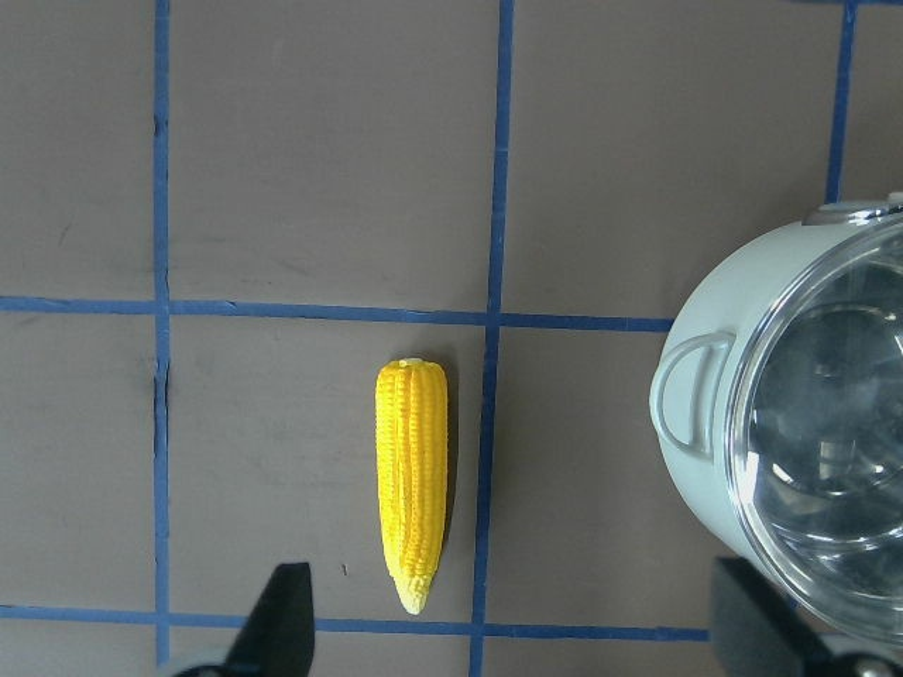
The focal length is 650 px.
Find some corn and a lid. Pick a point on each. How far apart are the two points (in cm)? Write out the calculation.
Corn: at (412, 388), depth ≈ 43.4 cm
Lid: at (816, 394), depth ≈ 43.8 cm
Gap in the image plane ≈ 27.1 cm
Depth gap = 43.8 - 43.4 = 0.4 cm
Straight-line distance = sqrt(gap in the image plane^2 + depth gap^2) = sqrt(27.1^2 + 0.4^2) = 27.1 cm
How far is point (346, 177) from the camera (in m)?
0.47
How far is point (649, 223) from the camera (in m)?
0.47
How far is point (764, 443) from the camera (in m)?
0.44
